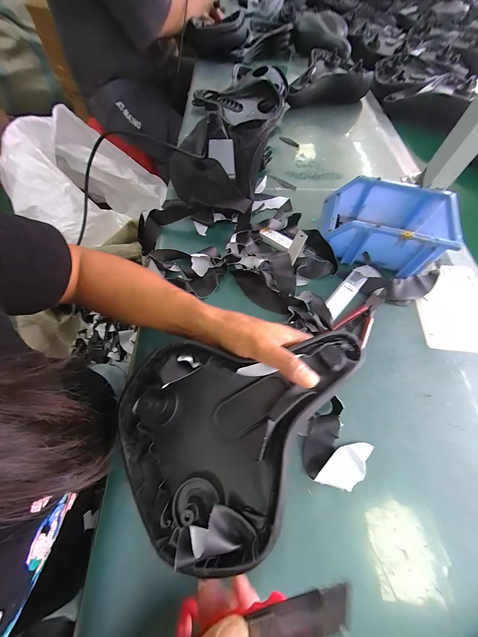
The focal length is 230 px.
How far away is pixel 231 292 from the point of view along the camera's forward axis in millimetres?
353

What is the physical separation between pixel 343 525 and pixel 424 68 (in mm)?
1229

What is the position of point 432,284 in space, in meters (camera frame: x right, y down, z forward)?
(0.306, -0.055, 0.368)

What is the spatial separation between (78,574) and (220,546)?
0.28 metres

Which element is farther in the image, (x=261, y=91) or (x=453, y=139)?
(x=261, y=91)

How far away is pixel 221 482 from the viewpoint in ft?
0.65

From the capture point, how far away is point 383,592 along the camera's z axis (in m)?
0.21

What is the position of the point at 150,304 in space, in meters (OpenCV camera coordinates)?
(-0.098, -0.016, 0.257)

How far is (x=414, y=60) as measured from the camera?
73.2cm

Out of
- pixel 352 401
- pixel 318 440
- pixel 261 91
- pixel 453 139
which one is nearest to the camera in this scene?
pixel 318 440

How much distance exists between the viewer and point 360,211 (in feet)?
1.34

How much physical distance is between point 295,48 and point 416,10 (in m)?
0.61

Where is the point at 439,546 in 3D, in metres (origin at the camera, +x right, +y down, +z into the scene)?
(0.197, 0.224, 0.227)

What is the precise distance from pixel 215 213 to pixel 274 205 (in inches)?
4.63

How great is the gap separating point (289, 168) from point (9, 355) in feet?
1.86

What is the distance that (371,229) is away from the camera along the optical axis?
1.040ft

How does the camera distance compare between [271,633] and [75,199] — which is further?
[75,199]

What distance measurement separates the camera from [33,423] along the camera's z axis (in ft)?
0.52

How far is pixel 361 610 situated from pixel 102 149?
1581mm

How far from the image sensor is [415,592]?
210 millimetres

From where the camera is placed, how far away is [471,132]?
1.203 feet

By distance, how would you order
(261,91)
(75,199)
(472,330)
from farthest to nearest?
1. (75,199)
2. (261,91)
3. (472,330)
